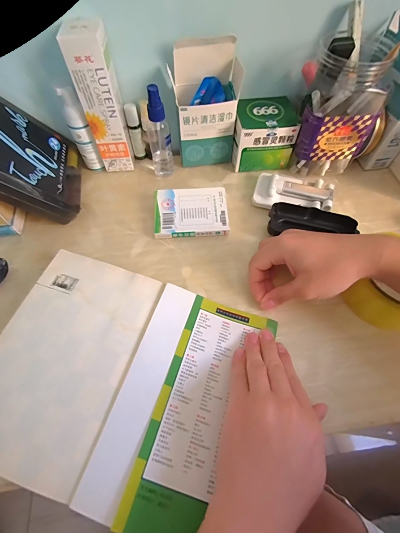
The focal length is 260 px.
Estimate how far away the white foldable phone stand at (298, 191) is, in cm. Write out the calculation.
Endpoints: (254, 190), (334, 192)
True size ≈ 11.7 cm
Apparent size = √((334 − 254)² + (192 − 190)²) = 80 px
Distance from the camera = focal length × true size / apparent size = 260 × 11.7 / 80 = 38.0 cm
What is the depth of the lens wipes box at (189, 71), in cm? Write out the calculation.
Endpoints: (200, 38), (220, 163)
True size ≈ 18.6 cm
Apparent size = √((220 − 200)² + (163 − 38)²) = 127 px
Distance from the camera = focal length × true size / apparent size = 260 × 18.6 / 127 = 38.1 cm
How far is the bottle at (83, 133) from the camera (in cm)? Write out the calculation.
Endpoints: (62, 87), (96, 171)
True size ≈ 13.0 cm
Apparent size = √((96 − 62)² + (171 − 87)²) = 91 px
Distance from the camera = focal length × true size / apparent size = 260 × 13.0 / 91 = 37.1 cm
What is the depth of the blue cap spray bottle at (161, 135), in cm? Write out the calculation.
Endpoints: (149, 84), (166, 176)
True size ≈ 13.5 cm
Apparent size = √((166 − 149)² + (176 − 84)²) = 94 px
Distance from the camera = focal length × true size / apparent size = 260 × 13.5 / 94 = 37.3 cm
